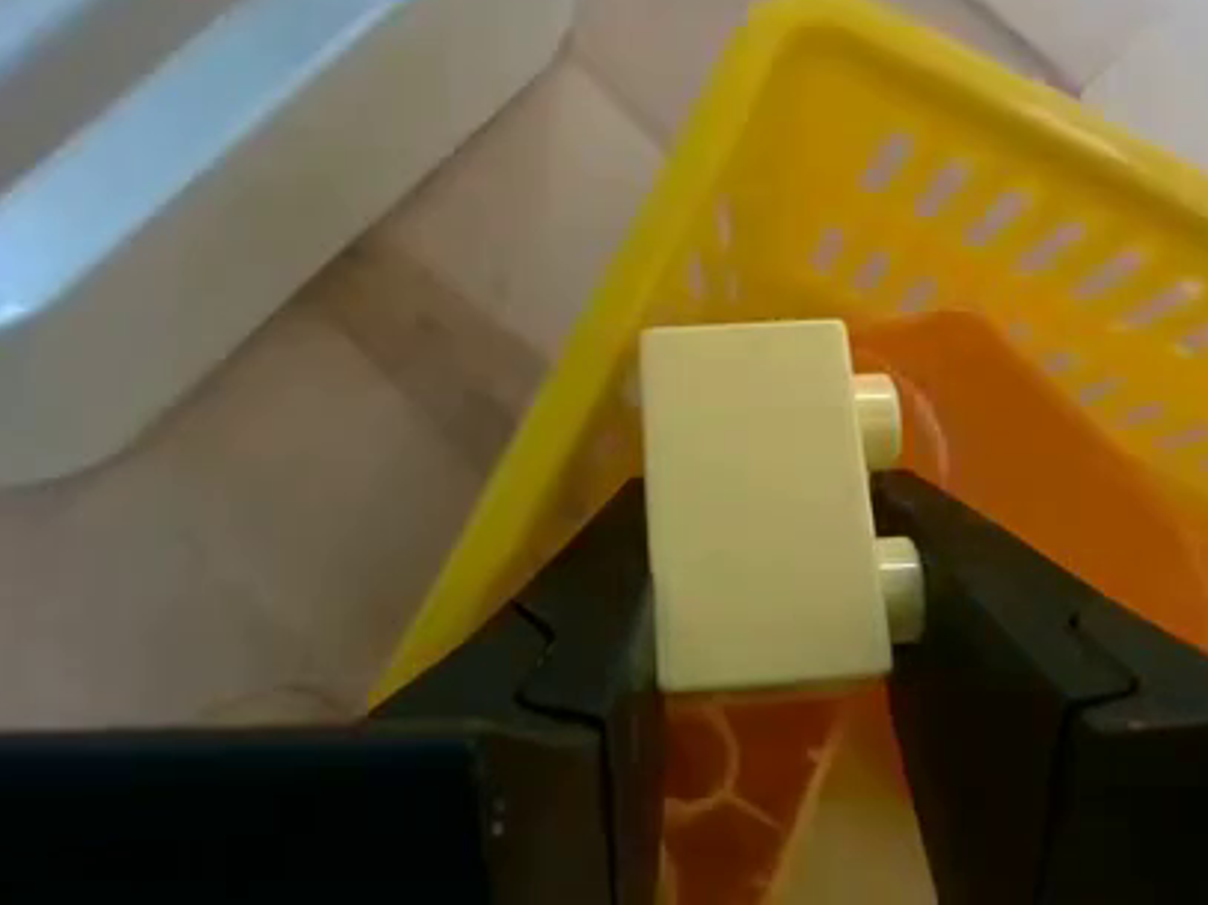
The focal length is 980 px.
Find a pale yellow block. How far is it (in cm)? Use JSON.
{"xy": [764, 559], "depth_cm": 8.2}
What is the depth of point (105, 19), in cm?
6.6
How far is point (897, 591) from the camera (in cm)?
8.6
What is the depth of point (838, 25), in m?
0.10
